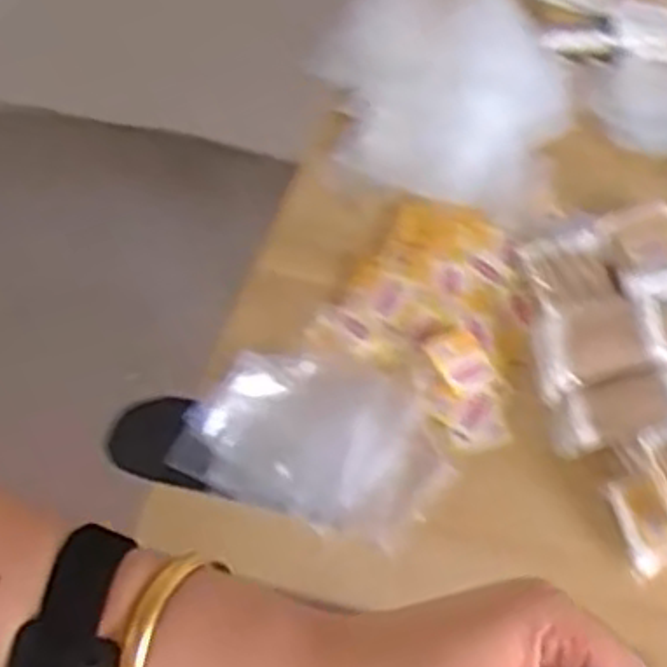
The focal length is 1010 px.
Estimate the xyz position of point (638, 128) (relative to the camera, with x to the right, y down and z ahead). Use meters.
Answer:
(0.234, -0.158, 0.757)

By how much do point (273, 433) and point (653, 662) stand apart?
26.8 centimetres

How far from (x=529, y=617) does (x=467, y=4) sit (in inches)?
24.19

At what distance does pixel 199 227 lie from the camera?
1.494 metres

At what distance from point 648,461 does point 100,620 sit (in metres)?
0.353

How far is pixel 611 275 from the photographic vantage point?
68.9cm

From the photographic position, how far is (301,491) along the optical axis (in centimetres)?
61.9

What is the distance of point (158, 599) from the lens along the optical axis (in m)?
0.362

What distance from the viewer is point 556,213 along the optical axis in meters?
0.737

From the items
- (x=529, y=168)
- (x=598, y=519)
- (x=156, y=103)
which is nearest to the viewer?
(x=598, y=519)

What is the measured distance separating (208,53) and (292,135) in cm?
43.3

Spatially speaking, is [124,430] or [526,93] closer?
[124,430]

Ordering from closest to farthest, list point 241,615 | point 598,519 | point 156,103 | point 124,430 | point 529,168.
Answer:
point 241,615
point 598,519
point 124,430
point 529,168
point 156,103

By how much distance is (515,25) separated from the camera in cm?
79.6

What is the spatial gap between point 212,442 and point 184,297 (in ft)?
2.975

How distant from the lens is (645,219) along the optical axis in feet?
2.270

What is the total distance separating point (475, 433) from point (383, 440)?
2.38 inches

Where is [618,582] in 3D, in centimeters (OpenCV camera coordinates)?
(16.7, 14.6, 57.4)

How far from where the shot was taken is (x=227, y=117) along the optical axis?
66.97 inches

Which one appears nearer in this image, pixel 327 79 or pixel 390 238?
pixel 390 238

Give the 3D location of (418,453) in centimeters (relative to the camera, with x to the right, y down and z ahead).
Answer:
(5.4, 7.6, 63.4)

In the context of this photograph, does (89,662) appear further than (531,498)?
No

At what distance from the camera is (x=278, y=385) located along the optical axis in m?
0.669
